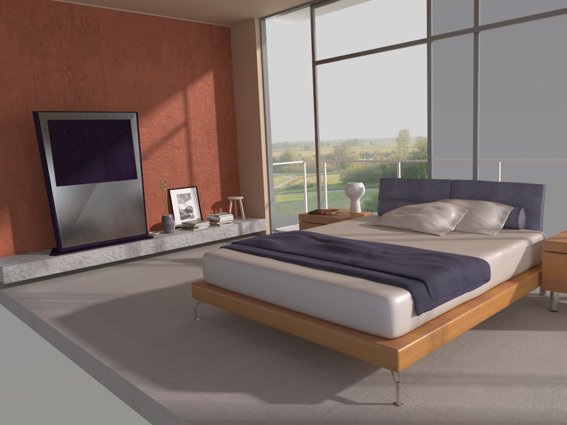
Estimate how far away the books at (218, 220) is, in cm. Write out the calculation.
Endpoints: (208, 220), (233, 220)
Actual size ≈ 36.0 cm
Apparent size = 233 - 208 = 25 px
Focal length ≈ 490 px
Depth = focal length * actual size / apparent size = 490 * 36.0 / 25 = 705.6 cm
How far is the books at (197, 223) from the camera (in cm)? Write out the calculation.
Endpoints: (181, 224), (209, 222)
Actual size ≈ 37.8 cm
Apparent size = sqrt((209 - 181)^2 + (224 - 222)^2) = 28 px
Depth = focal length * actual size / apparent size = 490 * 37.8 / 28 = 661.5 cm
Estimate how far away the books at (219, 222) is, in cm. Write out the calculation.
Endpoints: (209, 222), (233, 222)
Actual size ≈ 34.4 cm
Apparent size = 233 - 209 = 24 px
Depth = focal length * actual size / apparent size = 490 * 34.4 / 24 = 702.3 cm
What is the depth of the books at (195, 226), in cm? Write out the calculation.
Endpoints: (181, 226), (209, 225)
Actual size ≈ 39.7 cm
Apparent size = sqrt((209 - 181)^2 + (226 - 225)^2) = 28 px
Depth = focal length * actual size / apparent size = 490 * 39.7 / 28 = 694.8 cm
